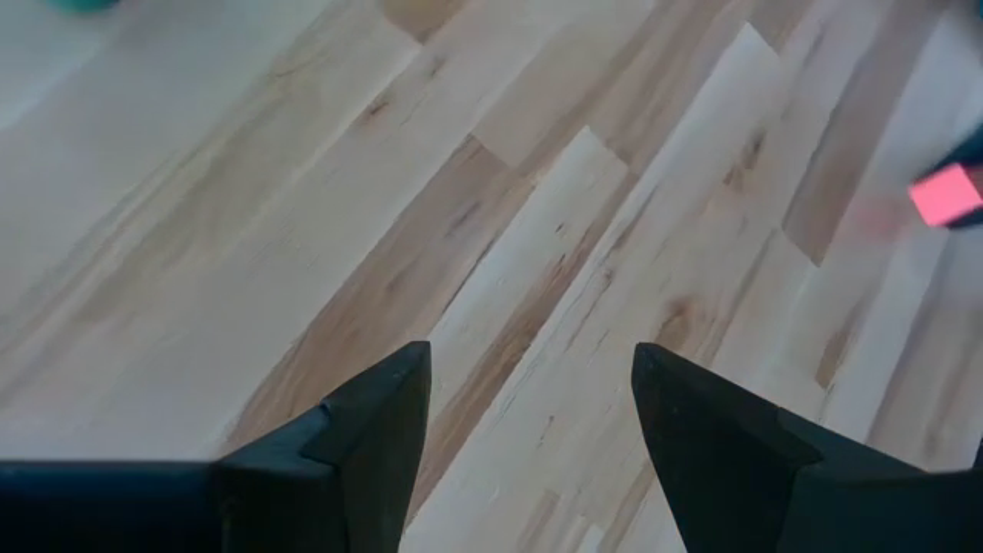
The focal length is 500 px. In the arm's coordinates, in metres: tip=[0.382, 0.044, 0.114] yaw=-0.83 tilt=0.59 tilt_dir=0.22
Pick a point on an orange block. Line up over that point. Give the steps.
Orange block: at (946, 197)
Spot straight below the gripper: (429, 364)
Error right in the image ≈ 0.357 m
Error up in the image ≈ 0.112 m
Image right, in the arm's axes = (cos(yaw), sin(yaw)) = (cos(-0.83), sin(-0.83)) = (0.675, -0.738)
Image up, in the arm's axes = (-sin(yaw), cos(yaw)) = (0.738, 0.675)
Move = error right × image right + error up × image up = 0.357 × (0.675, -0.738) + 0.112 × (0.738, 0.675) = (0.324, -0.188) m
Target = tip + move = (0.382, 0.044) + (0.324, -0.188) = (0.706, -0.144) m
Distance to move = √(0.324² + (-0.188)²) = 0.375 m
Lined up before the move (within 0.02 m)? 0.375 ≥ 0.02, so no
